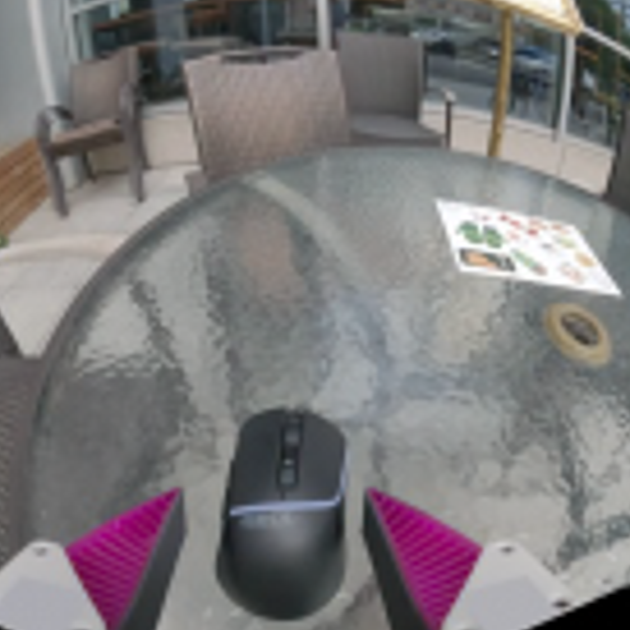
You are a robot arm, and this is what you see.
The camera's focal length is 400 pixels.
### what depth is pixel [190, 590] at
Approx. 16.2 cm.

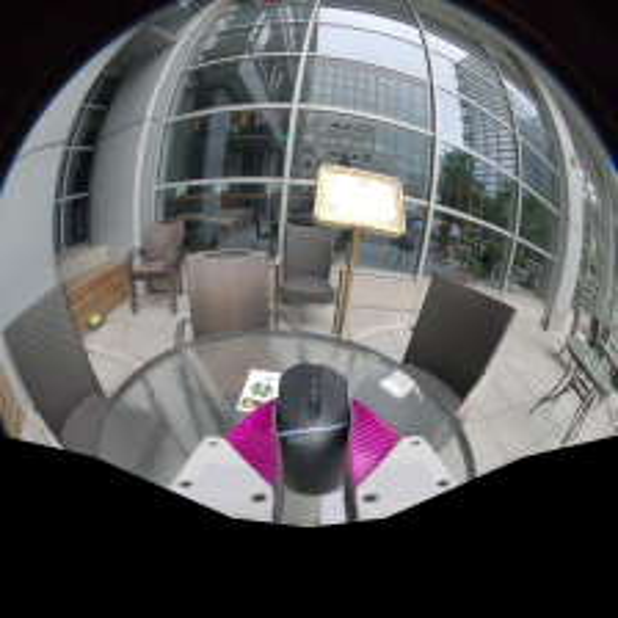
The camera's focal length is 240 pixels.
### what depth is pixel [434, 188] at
Approx. 242.4 cm.

